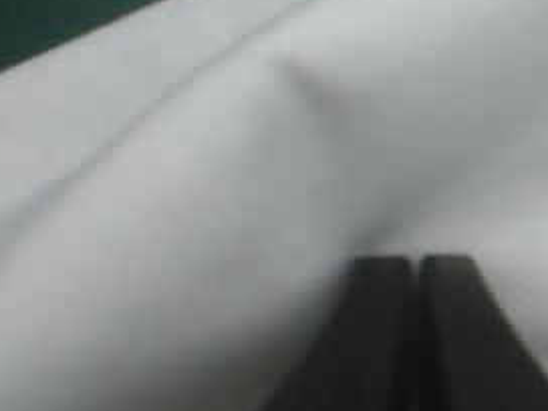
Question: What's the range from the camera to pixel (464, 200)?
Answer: 0.118 metres

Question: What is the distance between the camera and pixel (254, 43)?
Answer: 0.111 metres

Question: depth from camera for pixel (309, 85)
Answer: 0.111 metres

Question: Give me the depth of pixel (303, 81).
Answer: 0.111 metres

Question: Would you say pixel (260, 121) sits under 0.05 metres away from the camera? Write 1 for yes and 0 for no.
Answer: 0

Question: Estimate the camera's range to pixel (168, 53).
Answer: 0.123 metres

